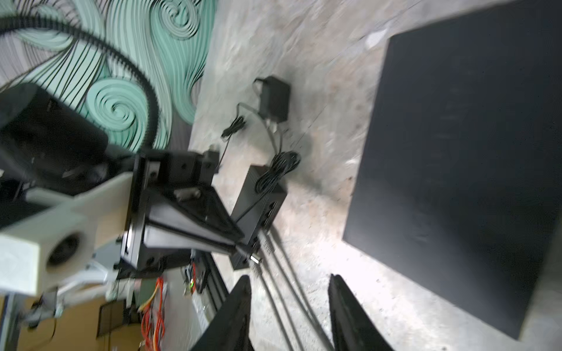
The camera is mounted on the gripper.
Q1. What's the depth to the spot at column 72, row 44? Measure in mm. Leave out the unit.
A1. 491

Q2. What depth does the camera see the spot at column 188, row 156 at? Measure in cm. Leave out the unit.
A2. 19.4

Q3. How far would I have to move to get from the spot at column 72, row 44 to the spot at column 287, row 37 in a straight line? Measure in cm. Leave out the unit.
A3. 58.1

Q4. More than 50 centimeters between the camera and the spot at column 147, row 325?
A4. Yes

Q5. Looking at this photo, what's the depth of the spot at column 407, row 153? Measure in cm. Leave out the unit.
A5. 13.7

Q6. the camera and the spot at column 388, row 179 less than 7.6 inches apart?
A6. Yes

